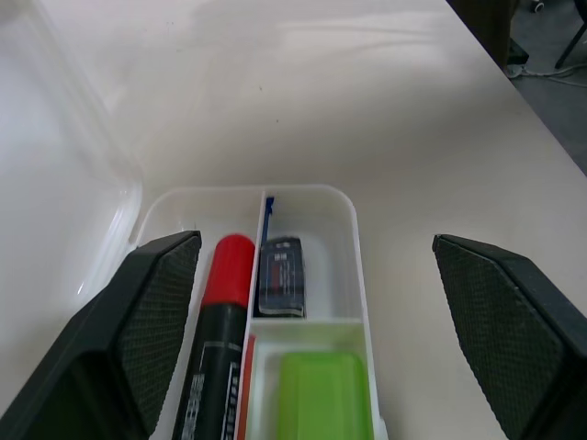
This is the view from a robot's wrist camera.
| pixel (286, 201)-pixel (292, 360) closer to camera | Pixel (292, 360) |
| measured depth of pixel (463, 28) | 28.9 cm |
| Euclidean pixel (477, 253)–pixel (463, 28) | 28.3 cm |
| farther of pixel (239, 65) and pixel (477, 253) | Pixel (239, 65) |
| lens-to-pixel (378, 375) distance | 11.4 cm |
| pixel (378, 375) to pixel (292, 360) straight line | 2.8 cm |
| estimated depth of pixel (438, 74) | 23.9 cm |
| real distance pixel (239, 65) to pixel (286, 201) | 14.7 cm |
